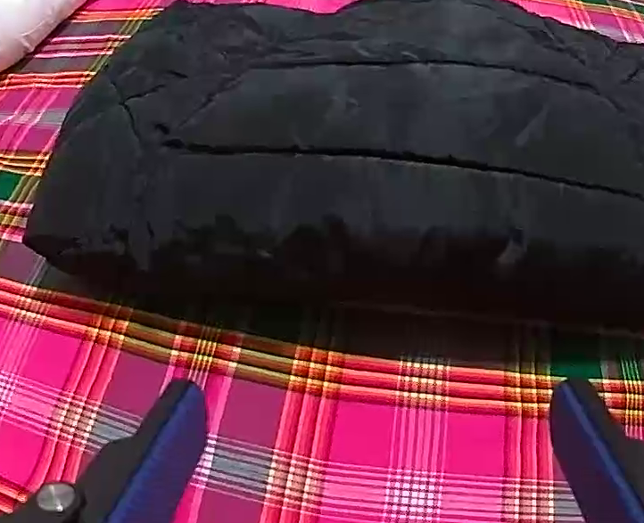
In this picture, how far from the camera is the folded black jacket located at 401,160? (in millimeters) 298 mm
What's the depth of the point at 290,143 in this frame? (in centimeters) 31 cm
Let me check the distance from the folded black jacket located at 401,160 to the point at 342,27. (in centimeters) 15 cm
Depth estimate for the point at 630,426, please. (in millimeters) 295 mm
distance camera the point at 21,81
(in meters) 0.54 m
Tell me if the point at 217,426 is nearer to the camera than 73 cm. Yes
